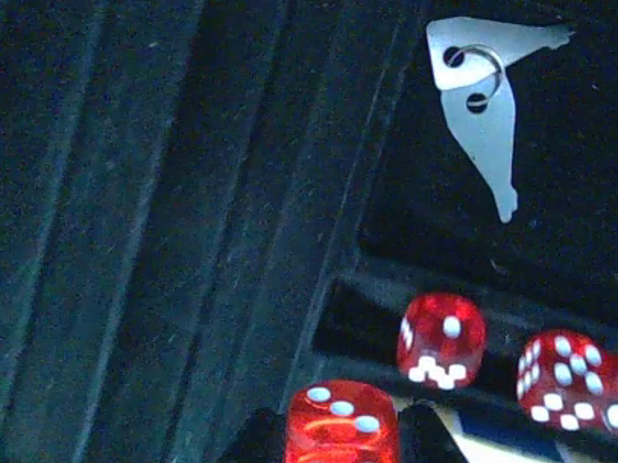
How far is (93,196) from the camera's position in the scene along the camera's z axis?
0.153 m

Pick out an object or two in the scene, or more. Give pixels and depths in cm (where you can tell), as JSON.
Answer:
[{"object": "ring", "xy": [500, 64]}, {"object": "long chip channels", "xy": [75, 243], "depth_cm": 15.4}]

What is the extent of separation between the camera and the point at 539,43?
13.7 cm

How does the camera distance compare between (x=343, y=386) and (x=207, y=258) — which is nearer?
(x=343, y=386)

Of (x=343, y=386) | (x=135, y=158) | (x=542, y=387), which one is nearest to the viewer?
(x=343, y=386)

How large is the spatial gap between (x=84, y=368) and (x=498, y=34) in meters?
0.133

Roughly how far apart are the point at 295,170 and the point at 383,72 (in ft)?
0.111

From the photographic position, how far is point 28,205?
0.507 ft

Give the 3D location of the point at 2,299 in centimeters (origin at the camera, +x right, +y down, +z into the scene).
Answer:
(-8.0, 1.8, 15.8)

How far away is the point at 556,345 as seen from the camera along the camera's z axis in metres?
0.131

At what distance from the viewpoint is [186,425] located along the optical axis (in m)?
0.157

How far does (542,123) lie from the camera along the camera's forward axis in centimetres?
14.0

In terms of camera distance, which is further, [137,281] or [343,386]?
[137,281]

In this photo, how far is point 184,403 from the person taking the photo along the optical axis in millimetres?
156

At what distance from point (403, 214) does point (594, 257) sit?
0.156ft

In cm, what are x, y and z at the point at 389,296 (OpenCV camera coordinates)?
(2.0, 1.6, 14.7)

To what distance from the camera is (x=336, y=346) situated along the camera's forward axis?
139mm

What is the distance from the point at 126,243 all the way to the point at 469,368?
8.8 centimetres
